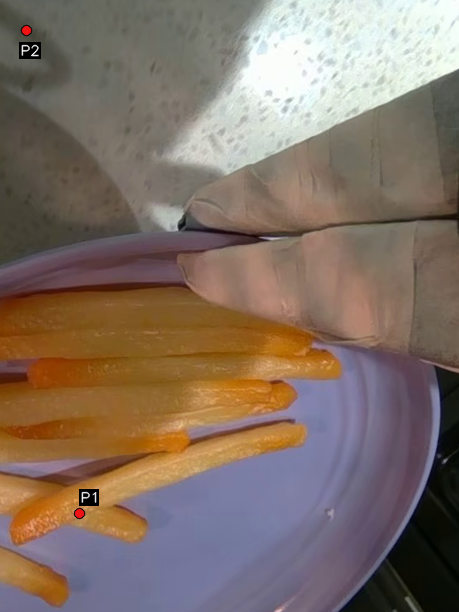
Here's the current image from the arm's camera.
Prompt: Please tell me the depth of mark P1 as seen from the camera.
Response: That's 15.5 cm.

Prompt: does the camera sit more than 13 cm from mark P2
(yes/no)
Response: yes

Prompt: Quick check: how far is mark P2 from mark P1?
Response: Straight line: 15.0 cm.

